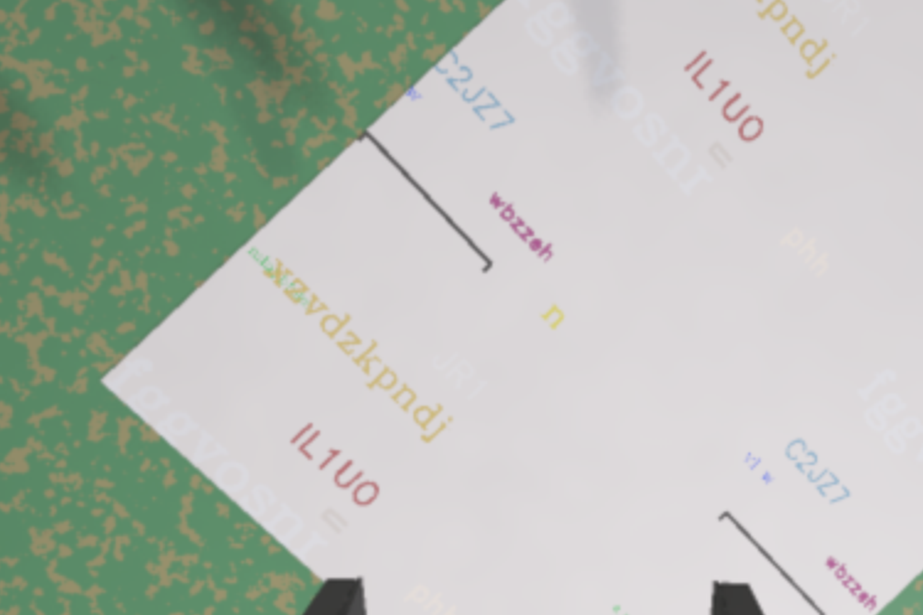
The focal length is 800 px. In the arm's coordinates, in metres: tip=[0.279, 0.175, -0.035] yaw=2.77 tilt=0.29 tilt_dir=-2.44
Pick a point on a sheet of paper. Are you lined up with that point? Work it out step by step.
Sheet of paper: at (724, 264)
Spot straight below the gripper: (518, 508)
Error right in the image ≈ 0.059 m
Error up in the image ≈ 0.070 m
Image right, in the arm's axes = (cos(yaw), sin(yaw)) = (cos(2.77), sin(2.77)) = (-0.932, 0.363)
Image up, in the arm's axes = (-sin(yaw), cos(yaw)) = (-0.363, -0.932)
Move = error right · image right + error up · image up = 0.059 · (-0.932, 0.363) + 0.070 · (-0.363, -0.932) = (-0.080, -0.044) m
Goal = tip + move = (0.279, 0.175) + (-0.080, -0.044) = (0.199, 0.131) m
Distance to move = √((-0.080)² + (-0.044)²) = 0.091 m
Lined up (within 0.02 m)? 0.091 ≥ 0.02, so no
